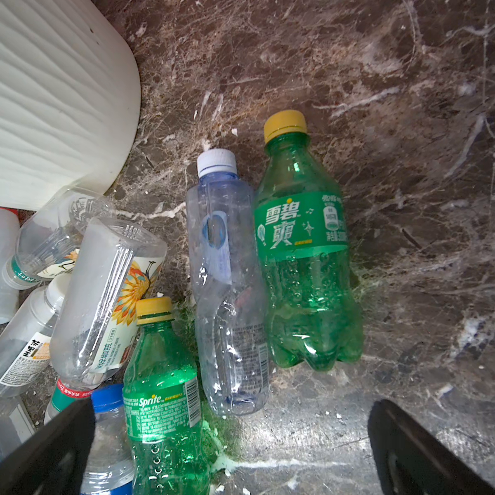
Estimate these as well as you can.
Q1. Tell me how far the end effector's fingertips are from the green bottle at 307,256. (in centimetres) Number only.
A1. 9.7

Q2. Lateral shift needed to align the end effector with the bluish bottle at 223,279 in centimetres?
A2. left by 0.6

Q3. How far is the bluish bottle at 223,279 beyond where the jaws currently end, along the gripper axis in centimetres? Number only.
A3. 10.6

